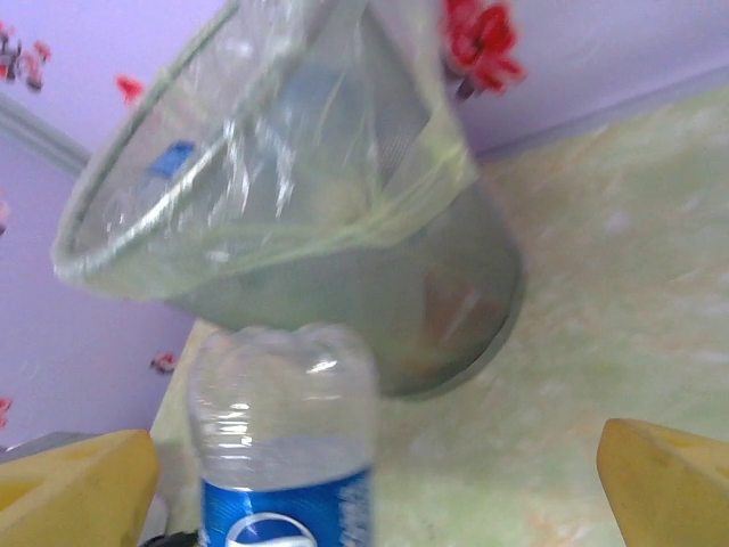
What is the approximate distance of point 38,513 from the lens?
63mm

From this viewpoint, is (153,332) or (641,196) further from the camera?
(153,332)

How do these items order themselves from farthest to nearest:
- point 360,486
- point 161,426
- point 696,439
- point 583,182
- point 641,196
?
point 161,426 > point 583,182 > point 641,196 > point 360,486 > point 696,439

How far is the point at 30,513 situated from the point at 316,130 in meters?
0.154

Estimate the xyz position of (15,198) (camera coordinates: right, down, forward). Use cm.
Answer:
(-51.1, -10.9, 63.6)

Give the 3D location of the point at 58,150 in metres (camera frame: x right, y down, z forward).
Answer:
(-0.471, -0.188, 0.669)

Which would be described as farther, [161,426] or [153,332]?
[153,332]

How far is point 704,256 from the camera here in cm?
30.9

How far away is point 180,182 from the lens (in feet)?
0.576

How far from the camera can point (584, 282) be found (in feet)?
1.166

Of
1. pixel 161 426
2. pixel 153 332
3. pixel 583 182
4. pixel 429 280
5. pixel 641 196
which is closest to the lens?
pixel 429 280

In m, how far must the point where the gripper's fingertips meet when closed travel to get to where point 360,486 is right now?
0.060

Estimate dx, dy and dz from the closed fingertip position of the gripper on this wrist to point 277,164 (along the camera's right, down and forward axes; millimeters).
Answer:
(-38, -81, 86)

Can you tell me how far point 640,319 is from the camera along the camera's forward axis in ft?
1.033

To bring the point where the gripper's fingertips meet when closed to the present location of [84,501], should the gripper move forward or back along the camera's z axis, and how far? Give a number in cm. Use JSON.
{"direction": "back", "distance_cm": 2.0}

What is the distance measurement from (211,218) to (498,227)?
23.7 cm

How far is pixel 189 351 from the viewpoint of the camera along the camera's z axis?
0.705 metres

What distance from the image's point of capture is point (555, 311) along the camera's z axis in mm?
358

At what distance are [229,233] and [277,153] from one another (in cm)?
3.9

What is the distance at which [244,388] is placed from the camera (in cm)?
14.6

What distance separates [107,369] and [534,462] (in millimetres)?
651

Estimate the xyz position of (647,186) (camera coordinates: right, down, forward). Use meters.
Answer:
(0.231, -0.072, 0.362)

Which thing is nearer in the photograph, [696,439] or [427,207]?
[696,439]

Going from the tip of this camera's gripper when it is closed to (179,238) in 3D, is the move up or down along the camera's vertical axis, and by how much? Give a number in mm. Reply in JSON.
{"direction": "up", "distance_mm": 51}

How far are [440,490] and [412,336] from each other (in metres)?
0.135

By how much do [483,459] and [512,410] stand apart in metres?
0.043

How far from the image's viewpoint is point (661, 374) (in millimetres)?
290
